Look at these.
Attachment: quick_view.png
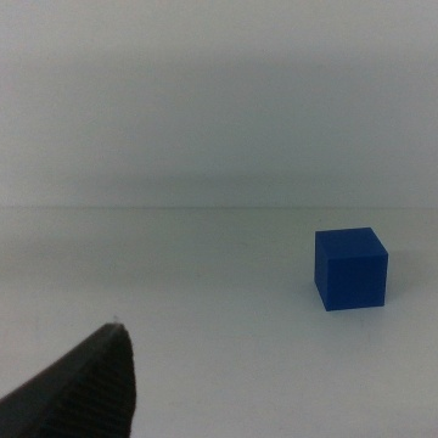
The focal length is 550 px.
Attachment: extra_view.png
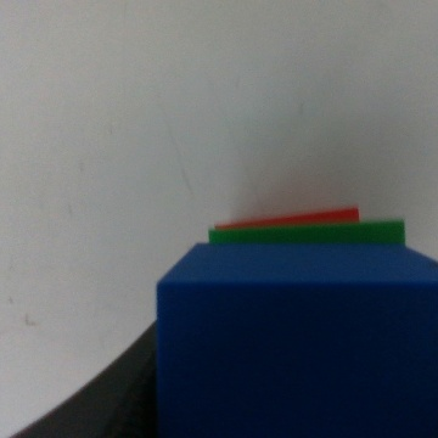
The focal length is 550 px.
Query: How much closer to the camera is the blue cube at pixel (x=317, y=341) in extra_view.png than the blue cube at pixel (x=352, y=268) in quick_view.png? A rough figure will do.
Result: 34 cm
